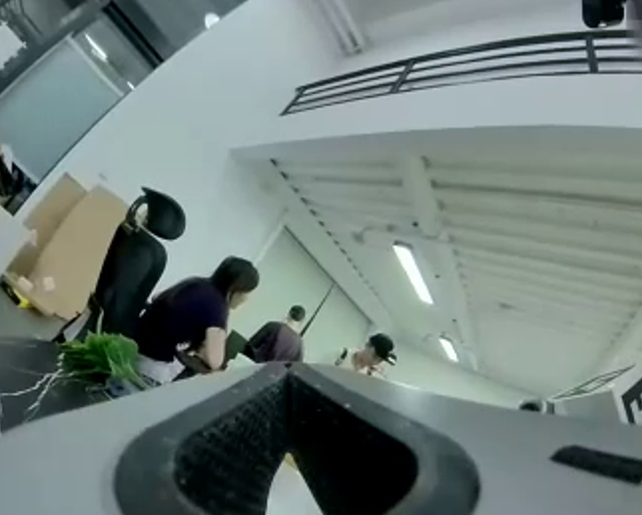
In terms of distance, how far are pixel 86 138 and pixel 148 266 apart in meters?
2.206

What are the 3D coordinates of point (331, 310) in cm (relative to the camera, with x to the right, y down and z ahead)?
(19.5, 91.9, 525.6)

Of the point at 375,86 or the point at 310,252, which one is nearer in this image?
the point at 375,86

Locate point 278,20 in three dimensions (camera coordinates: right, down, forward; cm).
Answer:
(-49.1, -305.9, 317.0)

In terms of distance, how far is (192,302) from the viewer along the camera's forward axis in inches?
46.59

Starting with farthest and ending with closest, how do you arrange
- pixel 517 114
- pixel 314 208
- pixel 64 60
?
pixel 314 208 > pixel 64 60 > pixel 517 114

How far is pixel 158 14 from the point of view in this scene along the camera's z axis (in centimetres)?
243.1

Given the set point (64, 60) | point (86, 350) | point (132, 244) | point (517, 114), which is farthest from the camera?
point (64, 60)

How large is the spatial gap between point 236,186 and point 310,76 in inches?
76.31

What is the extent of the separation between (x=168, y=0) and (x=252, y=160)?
2219 mm

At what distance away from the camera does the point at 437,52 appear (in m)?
2.397

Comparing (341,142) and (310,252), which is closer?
(341,142)

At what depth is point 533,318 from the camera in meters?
3.320

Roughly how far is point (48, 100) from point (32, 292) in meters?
1.852

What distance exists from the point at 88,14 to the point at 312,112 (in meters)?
2.584

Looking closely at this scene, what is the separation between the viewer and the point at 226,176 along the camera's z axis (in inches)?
124.99

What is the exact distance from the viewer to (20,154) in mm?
1904

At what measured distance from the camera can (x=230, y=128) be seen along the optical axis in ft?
10.098

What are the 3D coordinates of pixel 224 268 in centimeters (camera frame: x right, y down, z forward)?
(-44.7, 5.7, 135.6)

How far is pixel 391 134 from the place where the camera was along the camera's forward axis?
185.4cm

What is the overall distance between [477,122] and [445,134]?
0.199m

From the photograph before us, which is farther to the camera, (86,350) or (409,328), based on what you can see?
(409,328)

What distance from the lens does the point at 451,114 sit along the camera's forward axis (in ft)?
5.344
